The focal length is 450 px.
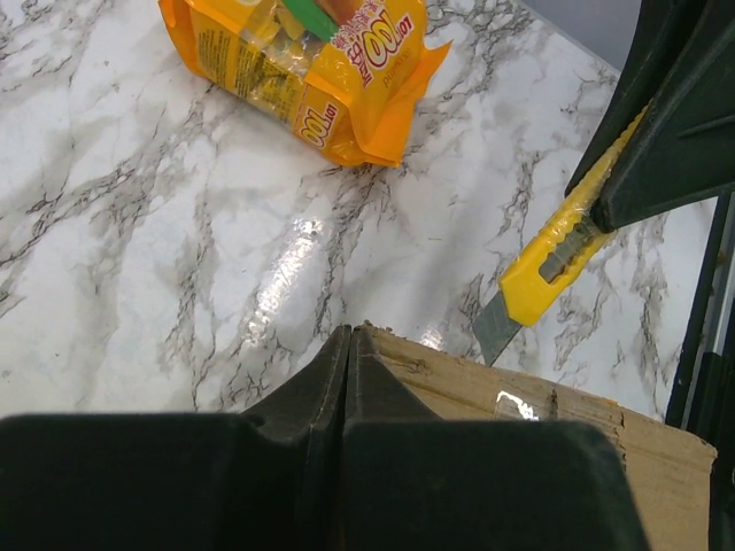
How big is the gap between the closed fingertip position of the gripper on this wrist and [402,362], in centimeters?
1.9

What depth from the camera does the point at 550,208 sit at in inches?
16.26

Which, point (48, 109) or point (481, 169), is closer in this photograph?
point (48, 109)

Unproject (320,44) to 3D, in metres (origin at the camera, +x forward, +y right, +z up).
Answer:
(0.297, -0.033, 0.158)

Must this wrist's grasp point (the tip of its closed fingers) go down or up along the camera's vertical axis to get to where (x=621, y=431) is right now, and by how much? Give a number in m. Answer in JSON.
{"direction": "down", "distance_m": 0.035}

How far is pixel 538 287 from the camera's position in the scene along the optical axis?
0.16 metres

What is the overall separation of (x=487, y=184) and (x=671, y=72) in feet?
0.82

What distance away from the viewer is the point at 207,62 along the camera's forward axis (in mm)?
321

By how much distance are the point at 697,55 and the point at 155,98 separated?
1.105 feet

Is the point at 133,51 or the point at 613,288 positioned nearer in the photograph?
the point at 133,51

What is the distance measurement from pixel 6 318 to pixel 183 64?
22.1 cm

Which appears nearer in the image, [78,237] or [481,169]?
[78,237]

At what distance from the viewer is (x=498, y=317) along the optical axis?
16.5 centimetres

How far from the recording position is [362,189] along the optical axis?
1.196 feet

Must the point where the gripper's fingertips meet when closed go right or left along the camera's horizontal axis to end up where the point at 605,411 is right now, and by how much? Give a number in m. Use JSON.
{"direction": "right", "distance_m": 0.092}

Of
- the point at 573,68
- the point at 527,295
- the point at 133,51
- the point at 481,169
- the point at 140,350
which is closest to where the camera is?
the point at 527,295

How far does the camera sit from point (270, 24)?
29.3 centimetres

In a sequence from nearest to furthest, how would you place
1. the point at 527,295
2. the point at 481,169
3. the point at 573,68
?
the point at 527,295, the point at 481,169, the point at 573,68

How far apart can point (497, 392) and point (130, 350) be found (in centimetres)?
24.1

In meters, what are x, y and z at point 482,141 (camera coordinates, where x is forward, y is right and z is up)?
(0.411, 0.103, 0.128)

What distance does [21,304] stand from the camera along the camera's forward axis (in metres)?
0.28

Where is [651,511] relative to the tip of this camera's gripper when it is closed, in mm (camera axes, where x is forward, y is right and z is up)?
(7, 105, -62)

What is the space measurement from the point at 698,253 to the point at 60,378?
0.56 metres

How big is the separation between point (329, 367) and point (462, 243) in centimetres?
29.0

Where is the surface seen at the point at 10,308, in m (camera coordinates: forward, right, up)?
(0.278, -0.225, -0.017)

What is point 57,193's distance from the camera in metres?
0.30

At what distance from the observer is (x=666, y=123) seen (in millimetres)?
148
